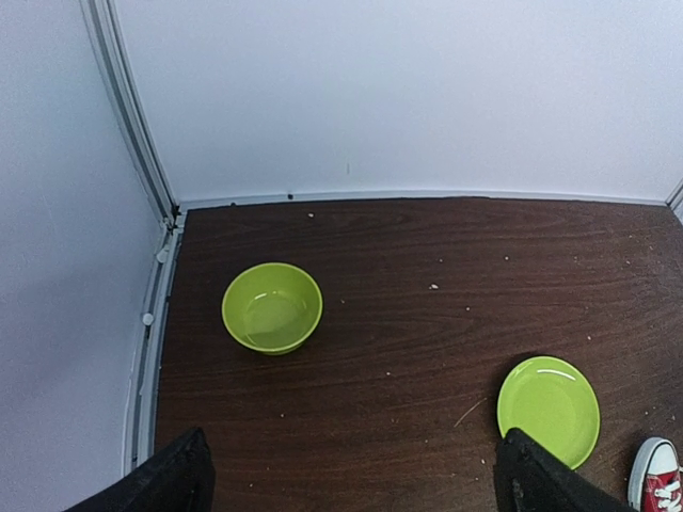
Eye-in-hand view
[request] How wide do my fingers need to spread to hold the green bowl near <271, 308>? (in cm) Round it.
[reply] Around 11 cm, I'd say.
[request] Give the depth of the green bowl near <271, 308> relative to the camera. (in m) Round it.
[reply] I'd say 0.43 m.
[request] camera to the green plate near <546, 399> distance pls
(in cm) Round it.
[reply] The camera is 38 cm from the green plate near <546, 399>.
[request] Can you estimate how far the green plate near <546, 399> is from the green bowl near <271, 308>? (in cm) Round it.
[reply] It's about 36 cm.
